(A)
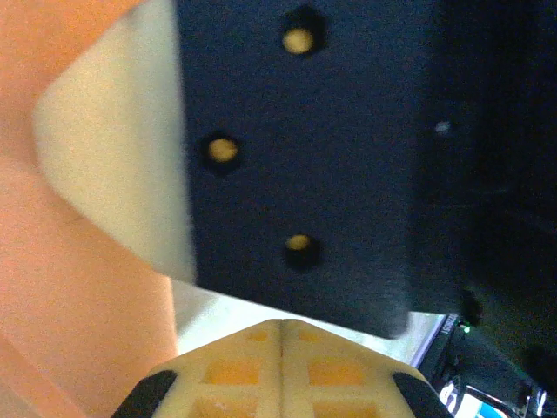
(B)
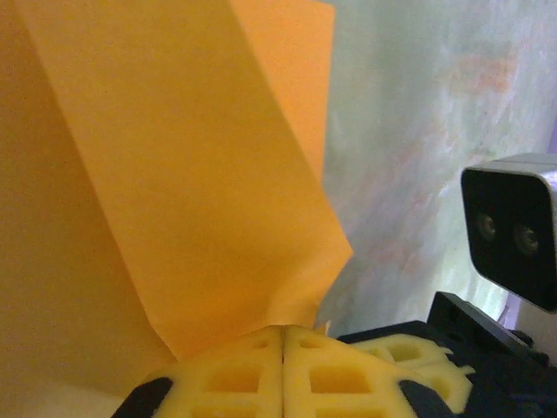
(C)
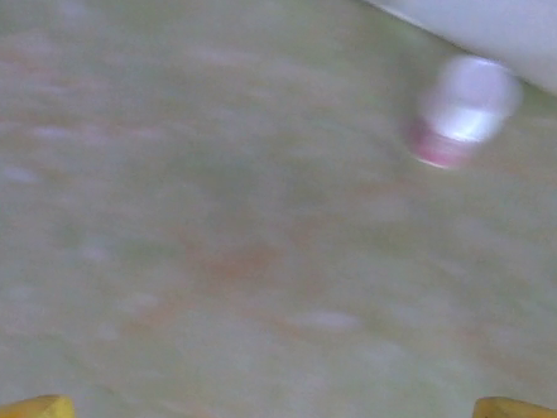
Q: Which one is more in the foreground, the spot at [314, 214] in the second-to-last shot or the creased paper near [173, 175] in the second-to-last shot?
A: The creased paper near [173, 175] in the second-to-last shot.
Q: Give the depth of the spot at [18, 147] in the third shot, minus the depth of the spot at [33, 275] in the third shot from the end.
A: 173 mm.
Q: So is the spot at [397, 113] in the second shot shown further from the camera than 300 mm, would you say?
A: No.
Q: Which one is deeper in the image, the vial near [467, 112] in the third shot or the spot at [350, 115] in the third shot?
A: The spot at [350, 115] in the third shot.
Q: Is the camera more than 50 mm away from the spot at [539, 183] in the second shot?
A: Yes.
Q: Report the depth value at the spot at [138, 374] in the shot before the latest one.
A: 76 mm.
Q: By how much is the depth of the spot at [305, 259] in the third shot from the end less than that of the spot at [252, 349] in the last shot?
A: 168 mm.
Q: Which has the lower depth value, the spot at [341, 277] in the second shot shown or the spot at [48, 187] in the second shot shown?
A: The spot at [48, 187] in the second shot shown.
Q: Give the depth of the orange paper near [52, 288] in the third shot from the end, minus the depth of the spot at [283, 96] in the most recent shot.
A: -183 mm.
